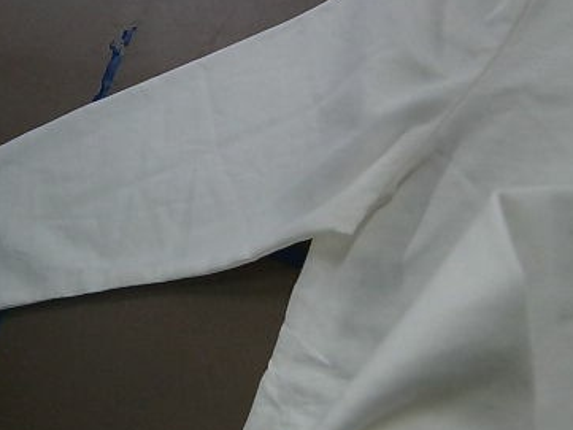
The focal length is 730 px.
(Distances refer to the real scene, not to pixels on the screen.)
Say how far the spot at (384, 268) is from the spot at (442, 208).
It's about 3.9 centimeters.

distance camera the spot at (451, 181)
The camera is 35.9 centimeters from the spot at (451, 181).

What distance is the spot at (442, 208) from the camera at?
Its depth is about 35.6 centimeters.

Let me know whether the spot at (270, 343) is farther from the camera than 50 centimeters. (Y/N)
N

